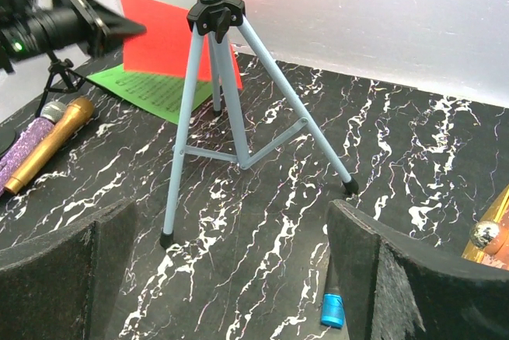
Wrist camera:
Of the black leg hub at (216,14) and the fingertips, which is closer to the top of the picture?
The black leg hub at (216,14).
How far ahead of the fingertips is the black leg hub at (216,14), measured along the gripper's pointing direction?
25.5 cm.
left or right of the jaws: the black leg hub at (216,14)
Left.
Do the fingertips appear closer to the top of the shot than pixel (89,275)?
Yes.
